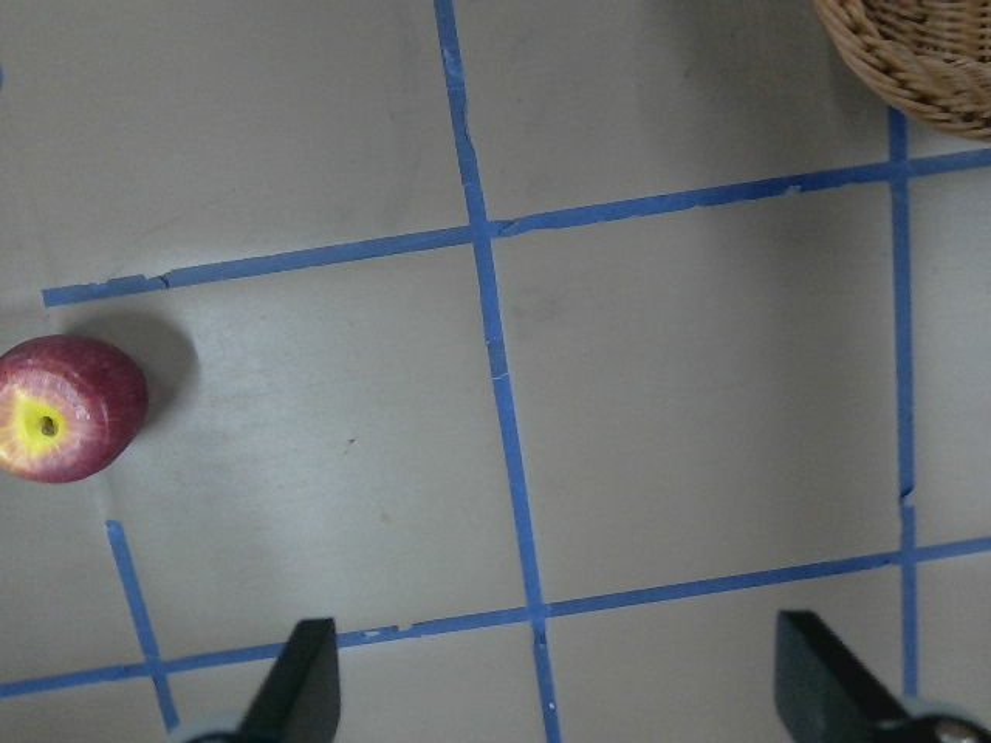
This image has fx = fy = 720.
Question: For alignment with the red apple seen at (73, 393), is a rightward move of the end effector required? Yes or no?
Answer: No.

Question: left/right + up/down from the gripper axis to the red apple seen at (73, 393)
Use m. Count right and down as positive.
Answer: -0.223, -0.025

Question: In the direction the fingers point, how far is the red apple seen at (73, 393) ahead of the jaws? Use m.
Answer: 0.199

